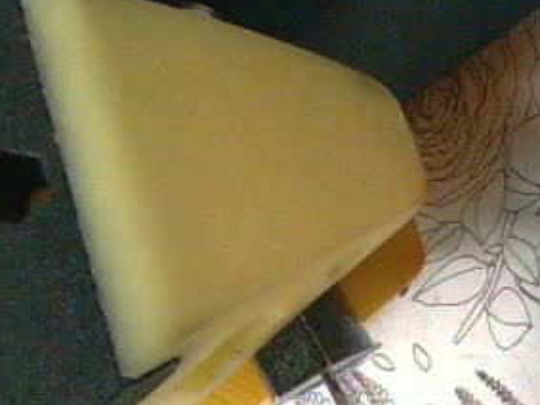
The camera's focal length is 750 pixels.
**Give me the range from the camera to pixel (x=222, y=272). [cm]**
Around 6.3 cm

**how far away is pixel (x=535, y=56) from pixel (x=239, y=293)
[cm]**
Around 7.7 cm

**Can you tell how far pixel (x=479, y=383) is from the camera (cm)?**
Around 11.9 cm

